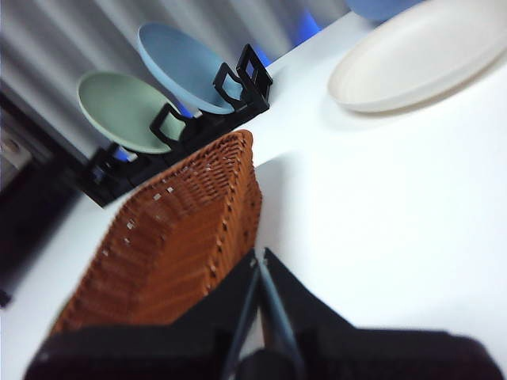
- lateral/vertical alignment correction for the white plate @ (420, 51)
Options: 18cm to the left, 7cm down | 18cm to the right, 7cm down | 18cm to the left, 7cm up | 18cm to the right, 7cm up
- 18cm to the right, 7cm up
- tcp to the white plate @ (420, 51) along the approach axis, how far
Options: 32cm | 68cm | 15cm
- 32cm
